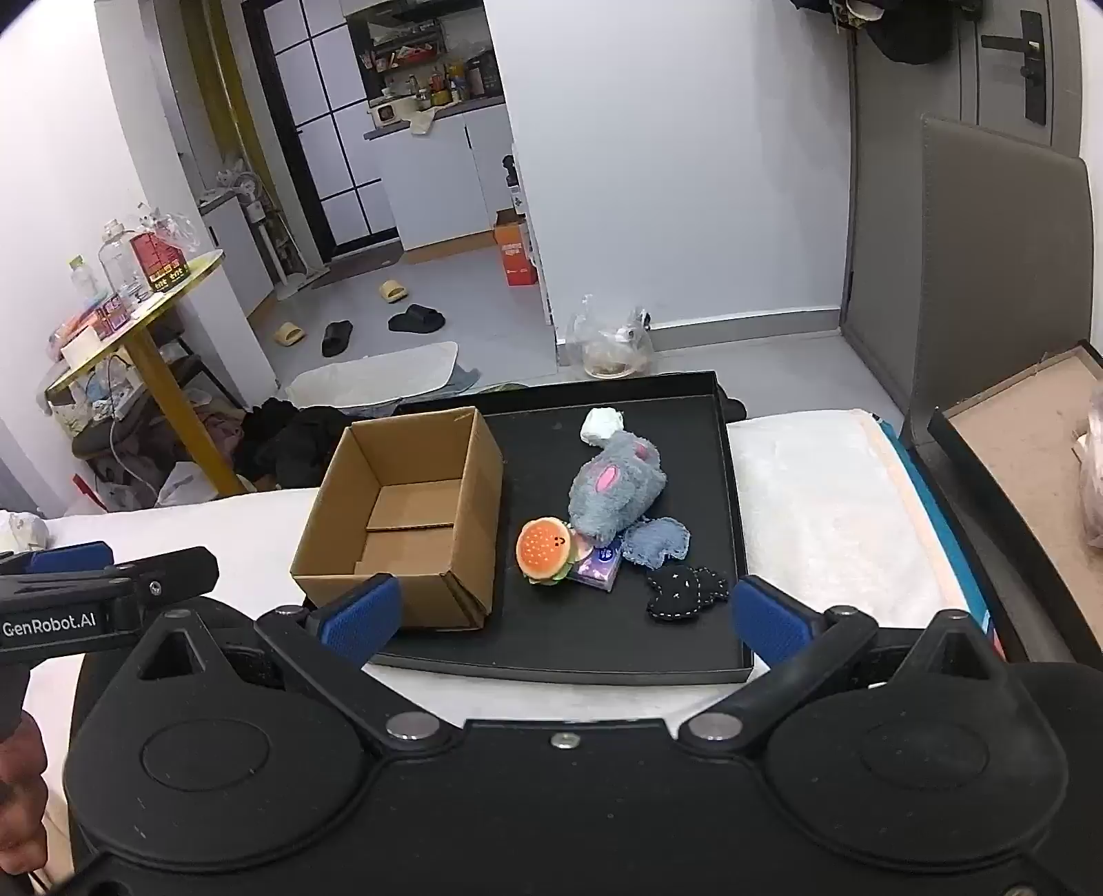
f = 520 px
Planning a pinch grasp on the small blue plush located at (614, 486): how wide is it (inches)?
2.7
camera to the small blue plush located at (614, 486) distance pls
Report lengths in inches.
16.2
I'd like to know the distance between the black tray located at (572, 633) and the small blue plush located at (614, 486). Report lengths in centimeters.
12.3
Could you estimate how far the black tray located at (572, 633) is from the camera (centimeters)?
39.6
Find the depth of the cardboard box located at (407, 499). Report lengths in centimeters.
52.3
